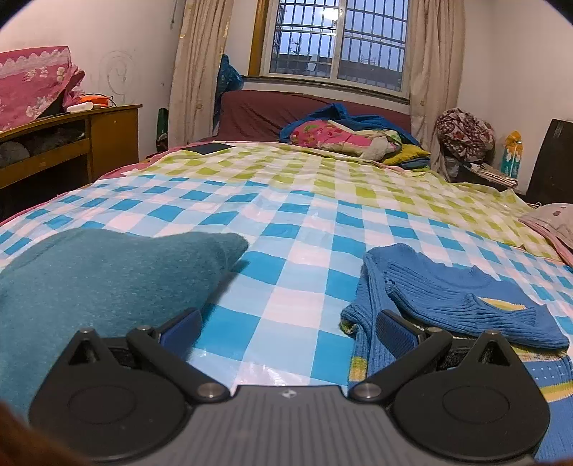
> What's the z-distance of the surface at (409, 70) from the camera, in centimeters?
roughly 171.8 centimeters
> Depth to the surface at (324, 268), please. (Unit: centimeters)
roughly 34.2 centimeters
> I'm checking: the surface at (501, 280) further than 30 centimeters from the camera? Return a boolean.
true
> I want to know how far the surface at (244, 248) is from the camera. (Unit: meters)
roughly 0.304 meters
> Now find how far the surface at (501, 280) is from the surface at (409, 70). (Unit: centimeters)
roughly 216.9 centimeters
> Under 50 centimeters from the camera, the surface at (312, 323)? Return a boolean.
true
